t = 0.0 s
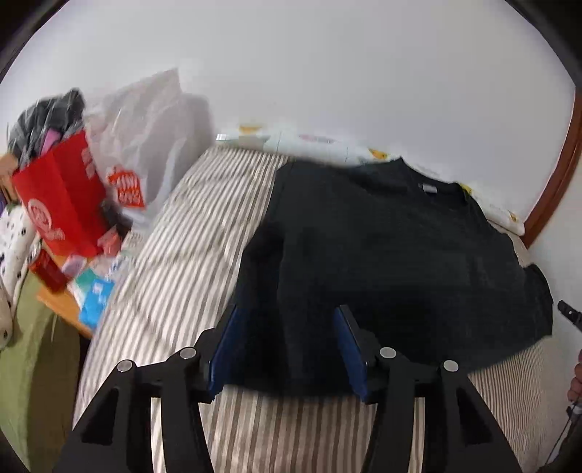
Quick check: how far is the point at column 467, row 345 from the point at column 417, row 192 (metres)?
About 0.295 metres.
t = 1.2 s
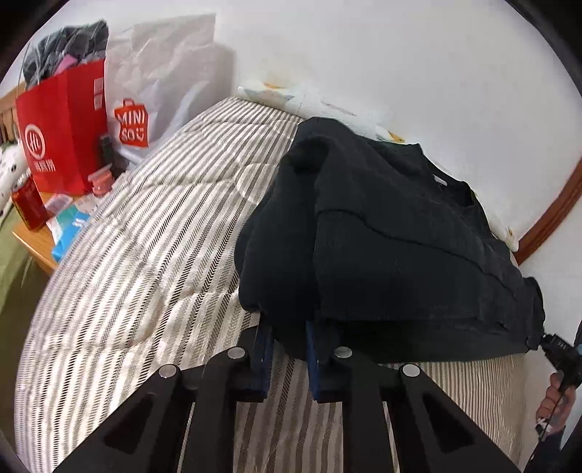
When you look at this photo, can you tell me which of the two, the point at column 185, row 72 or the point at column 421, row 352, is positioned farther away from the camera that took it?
The point at column 185, row 72.
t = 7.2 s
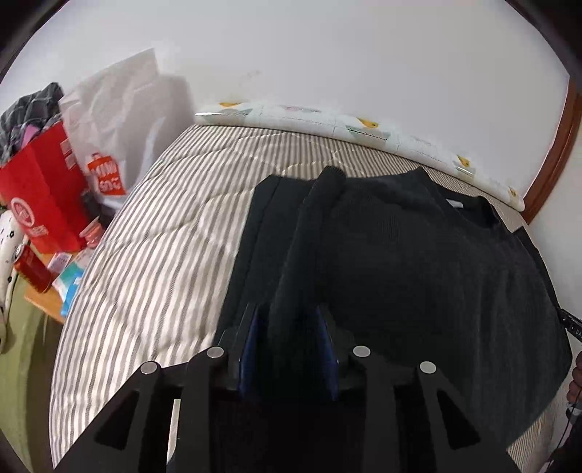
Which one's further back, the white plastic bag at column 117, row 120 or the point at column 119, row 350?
The white plastic bag at column 117, row 120.
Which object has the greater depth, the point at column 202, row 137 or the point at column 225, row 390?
The point at column 202, row 137.
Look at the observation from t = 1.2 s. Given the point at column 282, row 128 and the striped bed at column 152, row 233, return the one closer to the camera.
The striped bed at column 152, row 233.
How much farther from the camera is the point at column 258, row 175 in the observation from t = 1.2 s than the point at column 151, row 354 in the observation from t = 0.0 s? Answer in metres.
0.063 metres.
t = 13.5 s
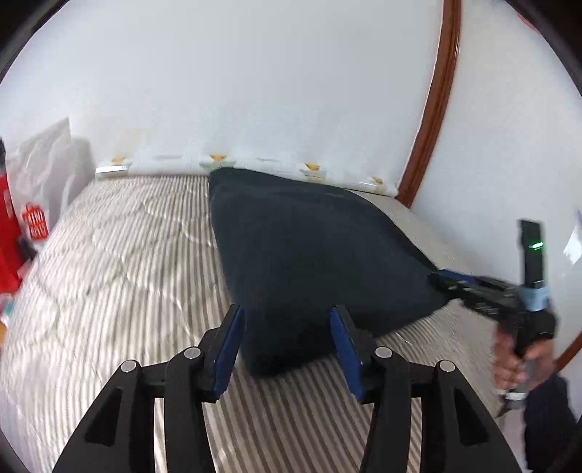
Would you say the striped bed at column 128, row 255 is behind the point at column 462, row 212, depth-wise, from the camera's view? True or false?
False.
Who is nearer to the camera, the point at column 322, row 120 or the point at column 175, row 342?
The point at column 175, row 342.
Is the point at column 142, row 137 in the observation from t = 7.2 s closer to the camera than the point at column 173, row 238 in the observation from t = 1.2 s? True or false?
False.
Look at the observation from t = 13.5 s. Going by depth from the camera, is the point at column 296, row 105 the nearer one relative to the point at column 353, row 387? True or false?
False.
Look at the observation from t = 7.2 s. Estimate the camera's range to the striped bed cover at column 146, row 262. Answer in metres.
About 0.158 metres.
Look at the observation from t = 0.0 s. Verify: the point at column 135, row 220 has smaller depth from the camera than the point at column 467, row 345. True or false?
False.
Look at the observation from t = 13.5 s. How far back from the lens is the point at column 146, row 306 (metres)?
About 0.187 metres.
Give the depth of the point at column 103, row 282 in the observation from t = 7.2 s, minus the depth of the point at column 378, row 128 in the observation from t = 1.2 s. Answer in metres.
-0.206 metres.
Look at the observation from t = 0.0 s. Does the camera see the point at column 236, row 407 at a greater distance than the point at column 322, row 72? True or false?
False.
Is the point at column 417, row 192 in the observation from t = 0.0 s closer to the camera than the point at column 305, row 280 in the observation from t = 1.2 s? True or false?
False.
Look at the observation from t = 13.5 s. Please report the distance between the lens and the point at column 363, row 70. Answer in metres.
About 0.444 metres.
